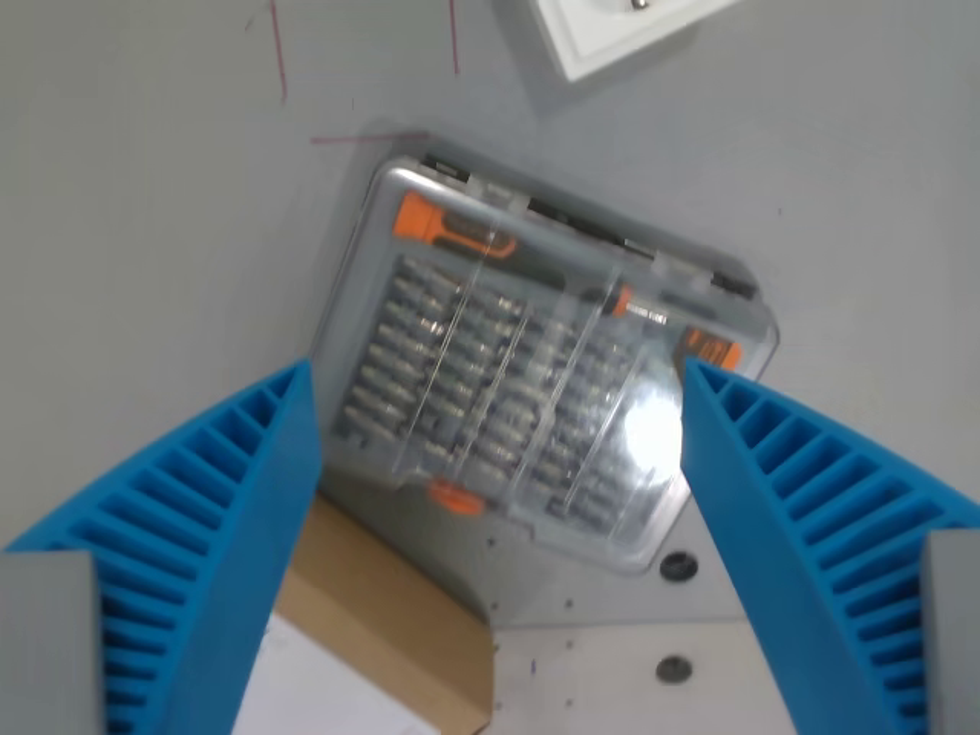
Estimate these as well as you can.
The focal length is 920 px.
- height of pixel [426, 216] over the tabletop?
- Its height is 0.019 metres.
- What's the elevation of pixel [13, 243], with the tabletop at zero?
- It's 0.000 metres up.
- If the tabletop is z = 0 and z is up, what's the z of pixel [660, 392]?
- It's 0.023 metres up.
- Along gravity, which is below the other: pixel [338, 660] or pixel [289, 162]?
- Pixel [289, 162] is lower.
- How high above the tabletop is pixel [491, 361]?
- It's 0.019 metres up.
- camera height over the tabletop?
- The camera is at 0.368 metres.
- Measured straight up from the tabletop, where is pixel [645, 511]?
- Its height is 0.025 metres.
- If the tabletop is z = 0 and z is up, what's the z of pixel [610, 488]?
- It's 0.023 metres up.
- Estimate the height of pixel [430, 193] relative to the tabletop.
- It's 0.018 metres up.
